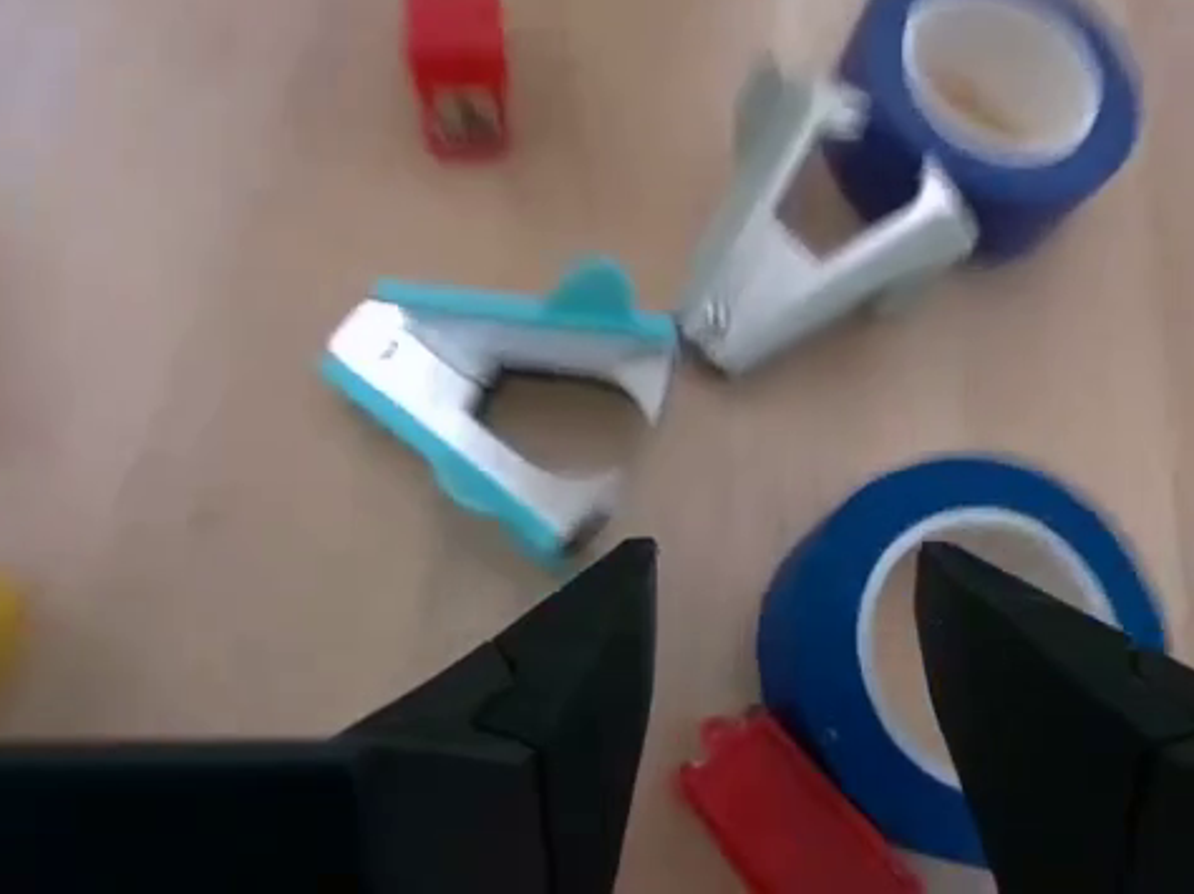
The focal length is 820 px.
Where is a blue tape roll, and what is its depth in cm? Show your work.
Position in the image: (1018, 192)
Edges: (864, 92), (1133, 146)
Apparent span = sqrt((1133 - 864)^2 + (146 - 92)^2) = 274 px
Physical span: about 5.6 cm
Distance from the camera = focal length * physical span / apparent span = 820 * 5.6 / 274 = 16.8 cm
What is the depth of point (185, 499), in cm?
12.9
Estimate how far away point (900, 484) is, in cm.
12.9
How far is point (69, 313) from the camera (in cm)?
13.6
